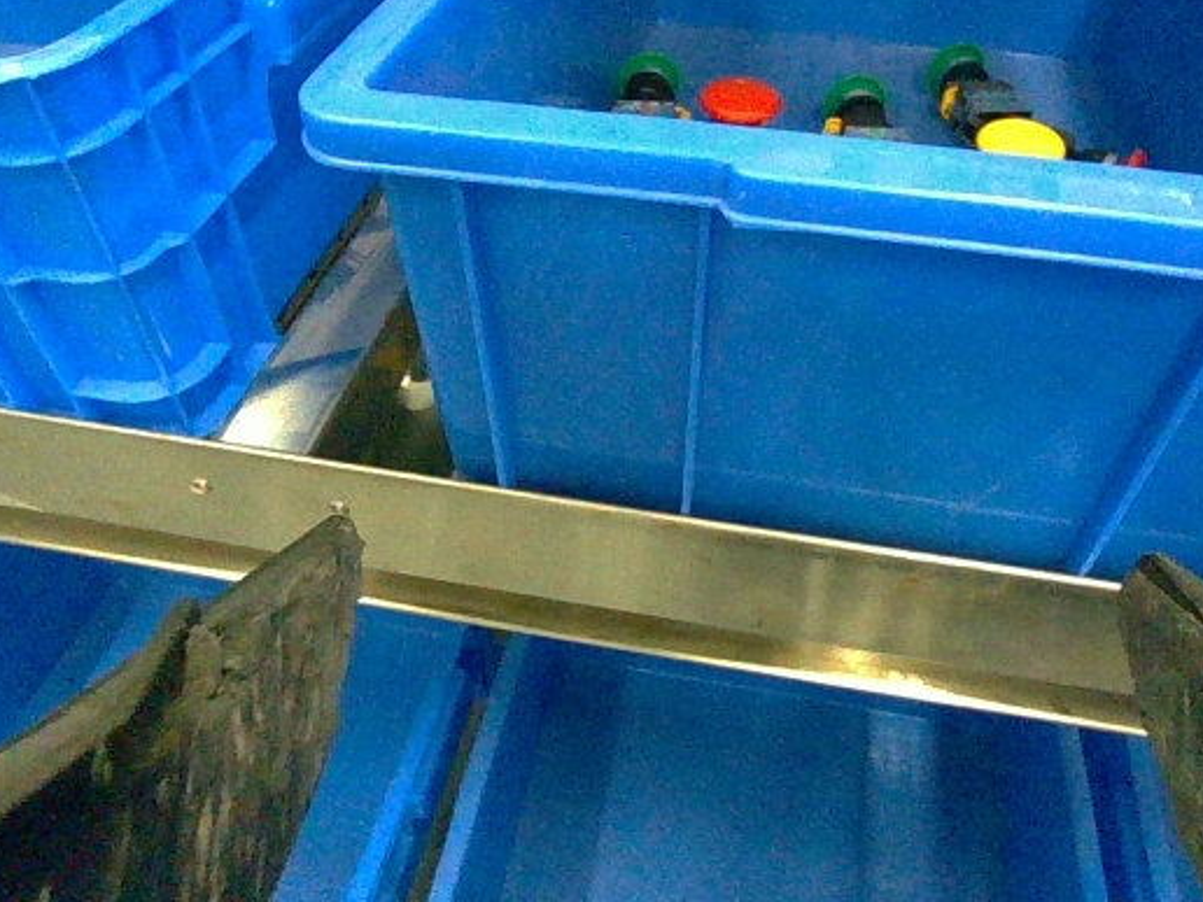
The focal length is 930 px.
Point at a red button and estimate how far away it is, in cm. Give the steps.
Location: (740, 99)
Edge pixels: (698, 101), (782, 101)
Apparent size = 782 - 698 = 84 px
Actual size ≈ 5.0 cm
Depth = focal length * actual size / apparent size = 930 * 5.0 / 84 = 55.4 cm
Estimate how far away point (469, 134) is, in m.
0.23
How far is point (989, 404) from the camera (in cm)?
26.9
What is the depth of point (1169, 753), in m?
0.09
